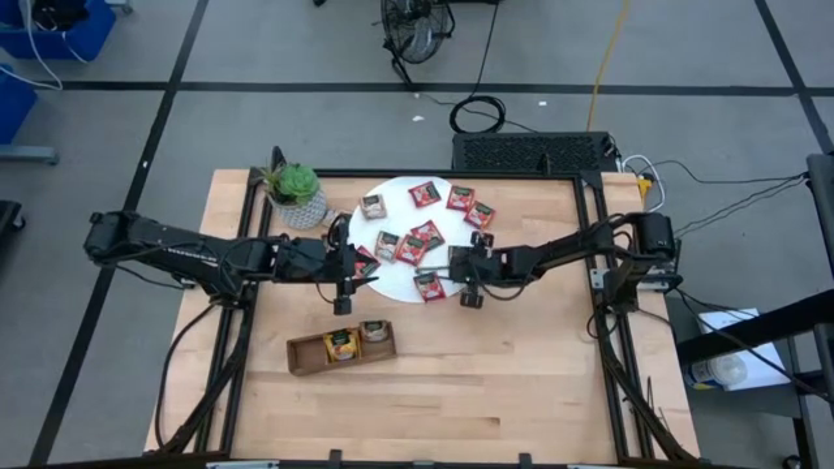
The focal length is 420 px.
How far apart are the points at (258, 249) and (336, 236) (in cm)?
15.3
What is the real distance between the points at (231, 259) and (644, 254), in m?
0.696
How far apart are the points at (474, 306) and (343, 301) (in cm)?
33.8
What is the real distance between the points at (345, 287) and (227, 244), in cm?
22.9
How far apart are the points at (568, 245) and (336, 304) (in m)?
0.448
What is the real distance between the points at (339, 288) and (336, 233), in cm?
10.9
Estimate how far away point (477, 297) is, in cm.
98.6
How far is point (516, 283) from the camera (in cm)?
83.1
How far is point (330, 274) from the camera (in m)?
0.777
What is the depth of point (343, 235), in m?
0.827
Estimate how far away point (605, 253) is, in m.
0.710
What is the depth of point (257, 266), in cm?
73.5
